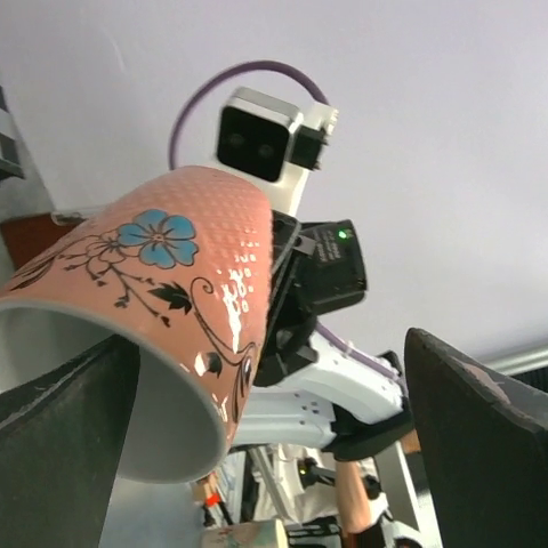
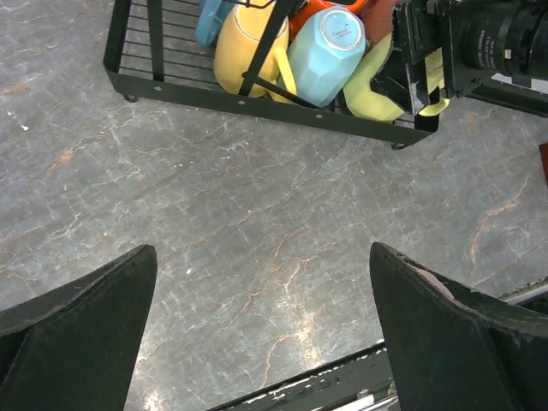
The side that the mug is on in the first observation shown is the left.
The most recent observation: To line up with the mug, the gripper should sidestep right.
